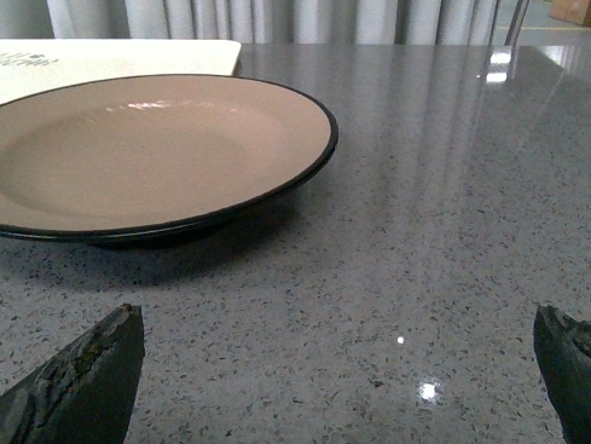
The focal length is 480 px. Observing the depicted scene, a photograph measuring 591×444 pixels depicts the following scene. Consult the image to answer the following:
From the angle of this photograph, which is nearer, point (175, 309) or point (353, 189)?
point (175, 309)

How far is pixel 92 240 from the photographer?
189 mm

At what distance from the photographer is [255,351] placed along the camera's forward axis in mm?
196

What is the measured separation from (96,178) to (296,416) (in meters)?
0.202

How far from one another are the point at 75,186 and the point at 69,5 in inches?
19.87

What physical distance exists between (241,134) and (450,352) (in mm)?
204

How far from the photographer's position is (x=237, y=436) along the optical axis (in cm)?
16.4

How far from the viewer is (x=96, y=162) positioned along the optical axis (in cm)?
31.1

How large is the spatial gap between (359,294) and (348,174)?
0.127 m

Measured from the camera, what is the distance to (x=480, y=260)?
0.254 meters

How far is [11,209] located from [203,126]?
156mm

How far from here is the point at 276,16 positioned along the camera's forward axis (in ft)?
2.277

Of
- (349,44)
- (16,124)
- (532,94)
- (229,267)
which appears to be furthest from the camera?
(349,44)

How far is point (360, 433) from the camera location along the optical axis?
0.167 meters

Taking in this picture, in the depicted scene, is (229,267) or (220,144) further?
(220,144)

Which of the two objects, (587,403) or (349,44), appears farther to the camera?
(349,44)

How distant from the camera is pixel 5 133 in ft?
0.963

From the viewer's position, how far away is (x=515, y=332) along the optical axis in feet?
0.690

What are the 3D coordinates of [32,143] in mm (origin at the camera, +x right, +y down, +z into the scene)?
(-168, -50, 302)

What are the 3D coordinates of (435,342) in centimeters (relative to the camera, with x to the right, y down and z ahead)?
(5.9, 5.1, 20.3)

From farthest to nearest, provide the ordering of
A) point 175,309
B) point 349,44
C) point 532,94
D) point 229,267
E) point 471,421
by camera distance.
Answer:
point 349,44, point 532,94, point 229,267, point 175,309, point 471,421

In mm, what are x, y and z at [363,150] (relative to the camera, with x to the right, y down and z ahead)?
(52, -55, 372)

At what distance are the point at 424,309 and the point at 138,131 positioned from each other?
23.7cm
